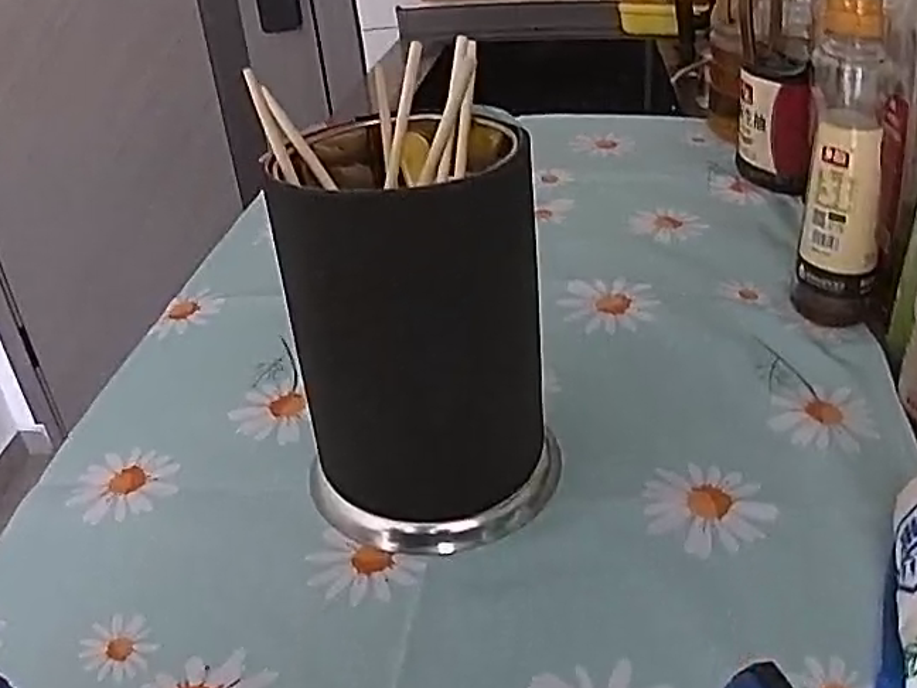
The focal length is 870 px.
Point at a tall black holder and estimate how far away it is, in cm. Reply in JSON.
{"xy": [409, 286], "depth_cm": 31.3}
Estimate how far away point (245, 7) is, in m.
1.31
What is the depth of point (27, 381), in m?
1.94
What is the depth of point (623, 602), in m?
0.34
